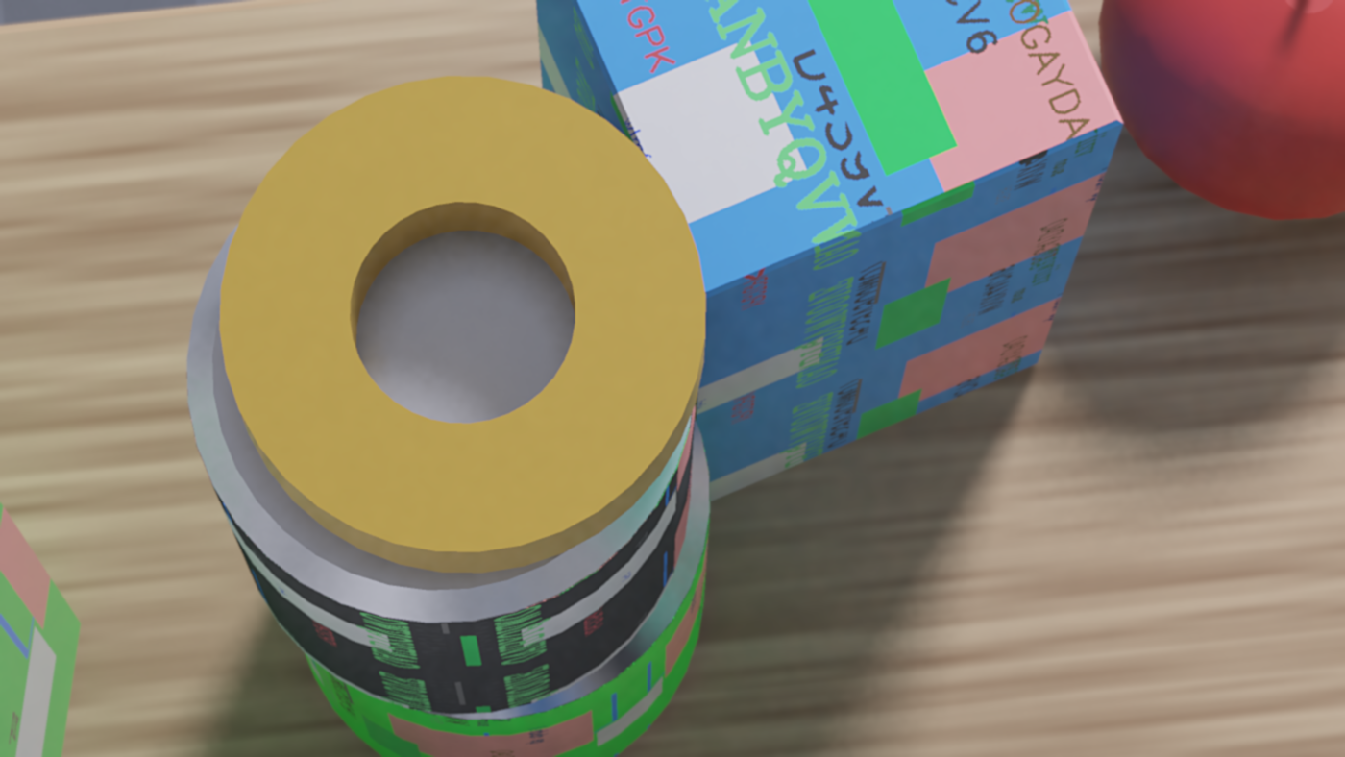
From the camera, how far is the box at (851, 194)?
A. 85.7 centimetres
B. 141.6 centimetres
A. 85.7 centimetres
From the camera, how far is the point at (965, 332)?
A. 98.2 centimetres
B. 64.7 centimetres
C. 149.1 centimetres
A. 98.2 centimetres
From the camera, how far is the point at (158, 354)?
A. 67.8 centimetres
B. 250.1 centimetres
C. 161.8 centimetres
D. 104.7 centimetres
D. 104.7 centimetres
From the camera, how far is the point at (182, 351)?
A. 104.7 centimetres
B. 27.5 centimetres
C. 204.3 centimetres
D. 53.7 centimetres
A. 104.7 centimetres
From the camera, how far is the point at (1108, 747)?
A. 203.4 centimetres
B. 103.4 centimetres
B. 103.4 centimetres
